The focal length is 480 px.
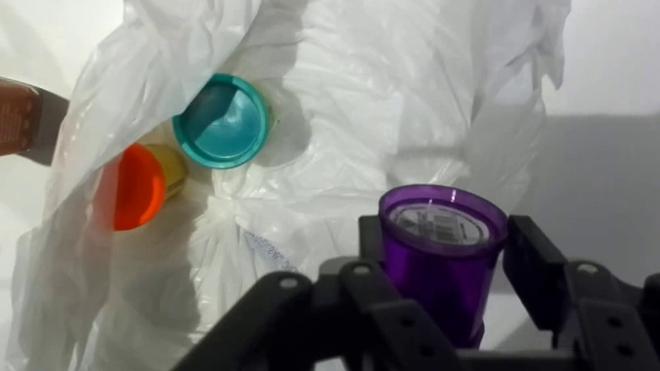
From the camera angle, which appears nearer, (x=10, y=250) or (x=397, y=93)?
(x=397, y=93)

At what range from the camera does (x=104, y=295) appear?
10.31 inches

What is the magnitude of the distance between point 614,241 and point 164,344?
1.009ft

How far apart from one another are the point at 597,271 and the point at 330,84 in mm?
209

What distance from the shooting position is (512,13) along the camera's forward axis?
10.89 inches

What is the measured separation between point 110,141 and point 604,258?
1.005 ft

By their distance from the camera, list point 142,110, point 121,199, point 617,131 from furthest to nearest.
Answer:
point 617,131 > point 121,199 > point 142,110

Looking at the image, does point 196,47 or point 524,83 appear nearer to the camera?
point 196,47

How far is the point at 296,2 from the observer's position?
0.28 m

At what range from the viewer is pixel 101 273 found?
0.26m

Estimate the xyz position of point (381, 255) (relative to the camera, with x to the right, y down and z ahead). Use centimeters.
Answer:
(1.5, 2.0, 13.6)

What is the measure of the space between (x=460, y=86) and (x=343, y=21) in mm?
81

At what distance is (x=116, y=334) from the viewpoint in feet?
1.07

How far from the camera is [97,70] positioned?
11.02 inches

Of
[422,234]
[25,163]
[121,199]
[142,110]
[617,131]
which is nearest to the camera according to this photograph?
[422,234]

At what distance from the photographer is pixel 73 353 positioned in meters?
0.25

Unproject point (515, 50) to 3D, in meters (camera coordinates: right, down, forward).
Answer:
(0.112, -0.082, 0.282)

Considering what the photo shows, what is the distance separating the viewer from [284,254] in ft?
1.06

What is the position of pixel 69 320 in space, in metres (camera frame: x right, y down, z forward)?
(-0.129, 0.067, 0.248)

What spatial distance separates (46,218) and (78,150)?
35 millimetres

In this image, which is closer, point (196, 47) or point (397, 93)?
point (196, 47)

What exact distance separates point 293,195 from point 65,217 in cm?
12.9

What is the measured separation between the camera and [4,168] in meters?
0.33
